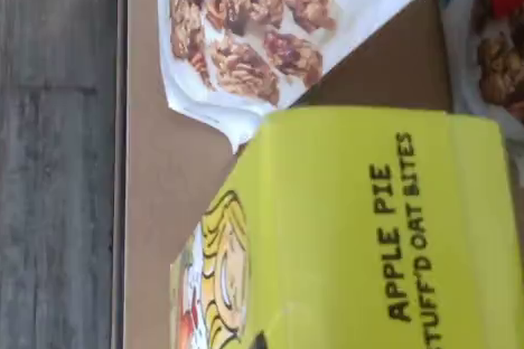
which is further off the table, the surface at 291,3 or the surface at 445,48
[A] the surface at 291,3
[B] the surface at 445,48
A
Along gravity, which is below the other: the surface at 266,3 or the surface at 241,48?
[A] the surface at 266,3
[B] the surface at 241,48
B
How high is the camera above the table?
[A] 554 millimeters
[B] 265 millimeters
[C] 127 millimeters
B
